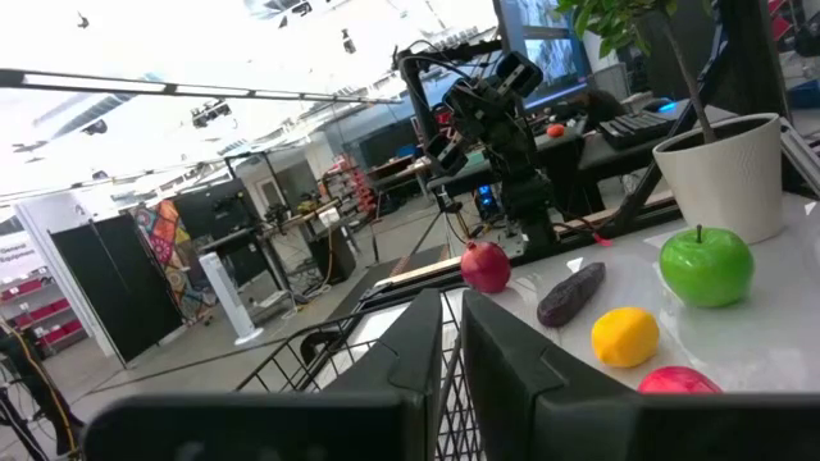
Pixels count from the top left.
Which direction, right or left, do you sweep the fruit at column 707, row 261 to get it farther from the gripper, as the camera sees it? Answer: Right.
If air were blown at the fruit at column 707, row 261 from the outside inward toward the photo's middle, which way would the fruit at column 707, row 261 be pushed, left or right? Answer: Left.
